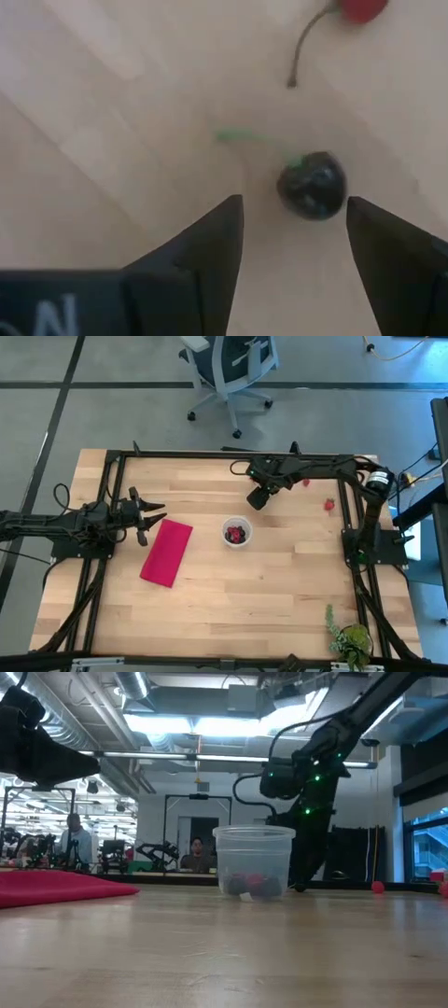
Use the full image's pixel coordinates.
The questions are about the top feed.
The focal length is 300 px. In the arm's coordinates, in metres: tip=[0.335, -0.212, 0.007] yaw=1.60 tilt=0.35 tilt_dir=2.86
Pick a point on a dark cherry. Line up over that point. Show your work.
Dark cherry: pixel (312, 185)
Going straight down, the gripper lands at: (290, 213)
Offset right in the image ≈ 0.007 m
Offset up in the image ≈ 0.013 m
Image right, in the arm's axes = (cos(yaw), sin(yaw)) = (cos(1.60), sin(1.60)) = (-0.029, 1.000)
Image up, in the arm's axes = (-sin(yaw), cos(yaw)) = (-1.000, -0.029)
Move = offset right × image right + offset up × image up = 0.007 × (-0.029, 1.000) + 0.013 × (-1.000, -0.029) = (-0.013, 0.007) m
Goal = tip + move = (0.335, -0.212) + (-0.013, 0.007) = (0.322, -0.205) m
Length of the move = √((-0.013)² + 0.007²) = 0.015 m
Lined up to begin with (within 0.02 m)? 0.015 < 0.02, so yes
